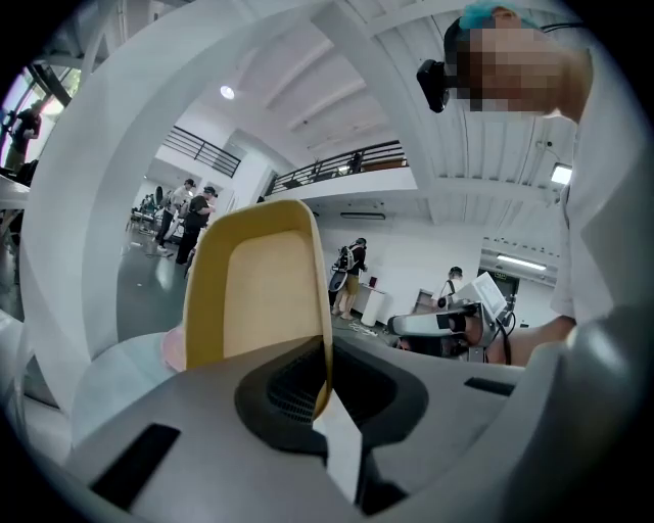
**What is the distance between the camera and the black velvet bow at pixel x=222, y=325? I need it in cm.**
I can't see the black velvet bow here.

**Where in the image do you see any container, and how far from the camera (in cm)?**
x=255, y=291, 14 cm

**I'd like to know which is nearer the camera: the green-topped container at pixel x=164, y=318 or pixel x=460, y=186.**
There isn't a green-topped container in this view.

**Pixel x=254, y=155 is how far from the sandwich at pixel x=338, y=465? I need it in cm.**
I don't see the sandwich anywhere in the frame.

